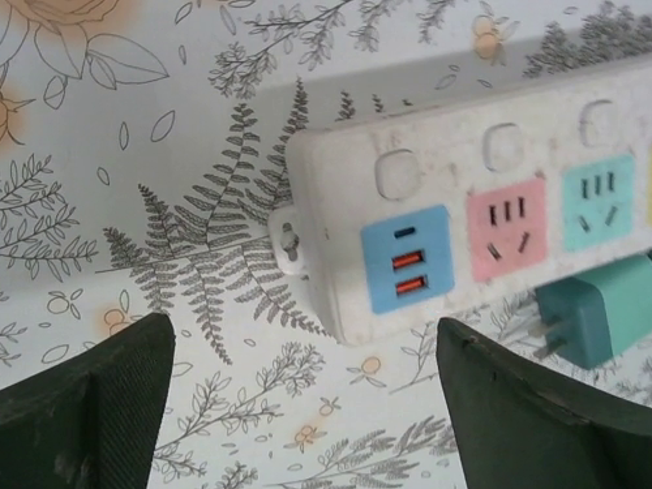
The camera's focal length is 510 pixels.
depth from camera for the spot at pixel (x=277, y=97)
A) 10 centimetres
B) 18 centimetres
B) 18 centimetres
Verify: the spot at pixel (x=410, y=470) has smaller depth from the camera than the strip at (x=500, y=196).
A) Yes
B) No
B) No
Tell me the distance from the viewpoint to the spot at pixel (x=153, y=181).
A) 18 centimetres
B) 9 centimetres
A) 18 centimetres
